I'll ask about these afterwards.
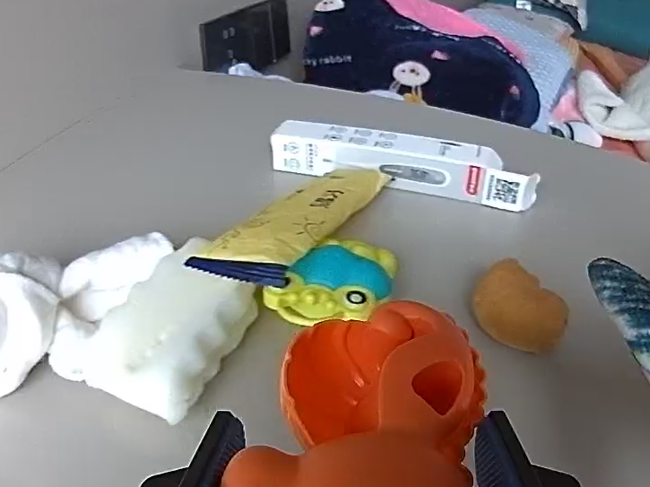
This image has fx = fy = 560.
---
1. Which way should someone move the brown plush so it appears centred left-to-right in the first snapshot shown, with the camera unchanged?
left
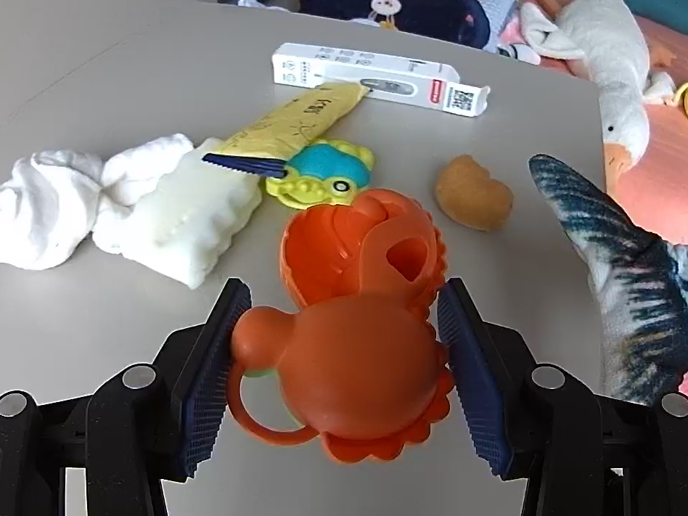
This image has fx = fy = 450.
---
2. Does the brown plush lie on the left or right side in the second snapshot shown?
right
